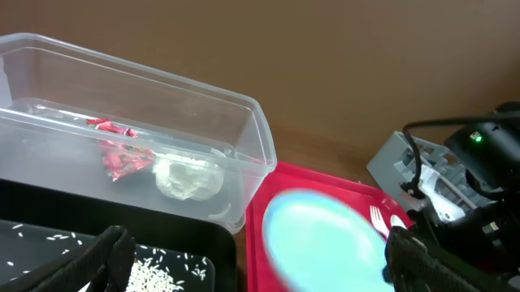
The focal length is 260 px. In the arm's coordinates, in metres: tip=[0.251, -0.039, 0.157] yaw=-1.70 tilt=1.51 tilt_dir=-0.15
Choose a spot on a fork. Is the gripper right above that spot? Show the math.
Fork: at (378, 218)
Going straight down, the gripper lands: below the picture
Error right in the picture ~ 0.267 m
Error up in the picture ~ 0.252 m
Picture right, in the arm's axes = (cos(yaw), sin(yaw)) = (cos(-1.70), sin(-1.70)) = (-0.129, -0.992)
Picture up, in the arm's axes = (-sin(yaw), cos(yaw)) = (0.992, -0.129)
Move = error right * picture right + error up * picture up = 0.267 * (-0.129, -0.992) + 0.252 * (0.992, -0.129) = (0.216, -0.297) m
Goal = tip + move = (0.251, -0.039) + (0.216, -0.297) = (0.467, -0.336) m
Length of the move = sqrt(0.216**2 + (-0.297)**2) = 0.367 m
Lined up (within 0.02 m)? 0.367 >= 0.02, so no
